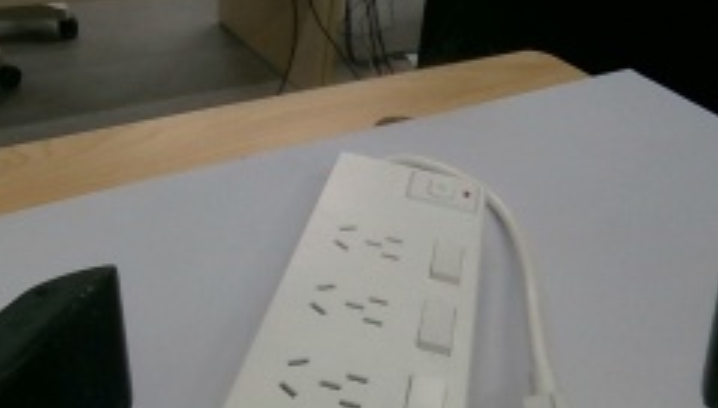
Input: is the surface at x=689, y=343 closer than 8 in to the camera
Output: No.
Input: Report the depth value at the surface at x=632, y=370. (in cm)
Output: About 30.0 cm.
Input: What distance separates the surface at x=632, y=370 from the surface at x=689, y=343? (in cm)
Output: Just about 4.2 cm.
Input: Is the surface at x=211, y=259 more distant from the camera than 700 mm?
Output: No.
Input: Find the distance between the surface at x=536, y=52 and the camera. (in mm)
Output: Approximately 661 mm.
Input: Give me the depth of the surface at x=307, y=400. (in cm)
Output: Approximately 23.0 cm.
